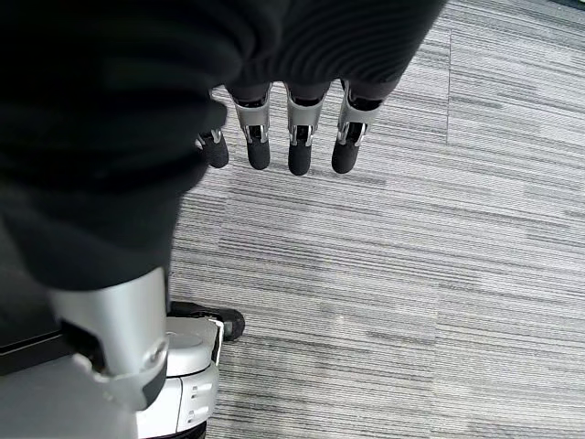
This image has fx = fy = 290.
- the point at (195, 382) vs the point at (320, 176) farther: the point at (320, 176)
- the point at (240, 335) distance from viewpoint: 0.55m
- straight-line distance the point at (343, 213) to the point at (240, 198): 0.22m
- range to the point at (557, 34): 0.72m
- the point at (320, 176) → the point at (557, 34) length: 0.74m
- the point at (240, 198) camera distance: 0.59m
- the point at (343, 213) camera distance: 0.61m
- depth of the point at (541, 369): 0.60m
